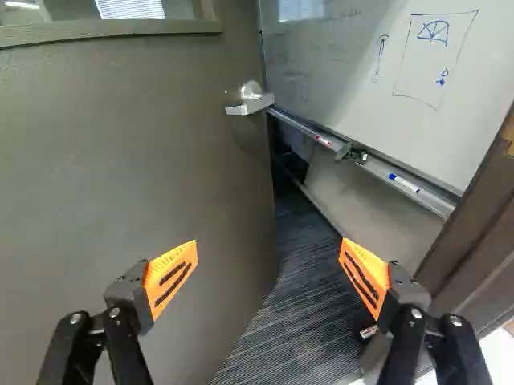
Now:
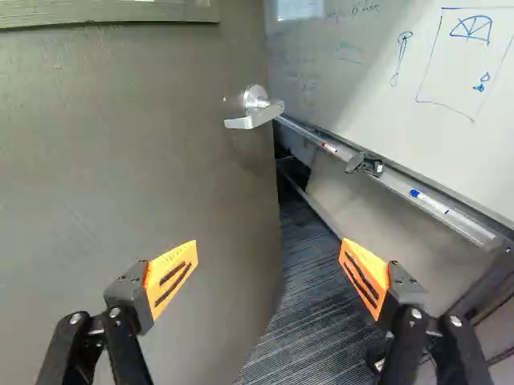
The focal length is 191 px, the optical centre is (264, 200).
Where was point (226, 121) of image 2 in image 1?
[226, 109]
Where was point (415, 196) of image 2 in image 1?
[393, 179]
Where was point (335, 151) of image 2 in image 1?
[327, 143]
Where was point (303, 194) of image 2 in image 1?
[300, 187]
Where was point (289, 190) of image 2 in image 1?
[289, 184]
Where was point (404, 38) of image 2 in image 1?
[382, 40]
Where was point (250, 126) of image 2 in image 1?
[246, 112]
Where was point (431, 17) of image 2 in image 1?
[403, 22]
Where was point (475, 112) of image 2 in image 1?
[438, 103]
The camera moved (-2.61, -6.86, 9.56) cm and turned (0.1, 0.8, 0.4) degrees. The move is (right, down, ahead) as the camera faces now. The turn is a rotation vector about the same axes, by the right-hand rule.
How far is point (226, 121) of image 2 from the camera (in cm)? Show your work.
In image 1: (226, 109)
Lens distortion: small
With the camera's turn undone = (226, 109) rotated by (-0.1, -0.8, -0.4) degrees = (223, 109)
Disparity in y = 109 − 121 = -12 px
Pixels from centre = 109 − 200 = -91 px
Depth = (focal length × move down − pixels from centre × move ahead) / disparity = (191 × (-6.86) − (-91) × 9.56) / (-12) = (-1310.26 − (-869.96)) / (-12) = -440.3 / (-12) = 36.7 cm
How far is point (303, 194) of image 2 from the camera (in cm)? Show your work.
In image 1: (300, 187)
Lens distortion: small
With the camera's turn undone = (300, 187) rotated by (-0.1, -0.8, -0.4) degrees = (297, 187)
Disparity in y = 187 − 194 = -7 px, too small to triangulate
Depth ≈ 165.5 cm
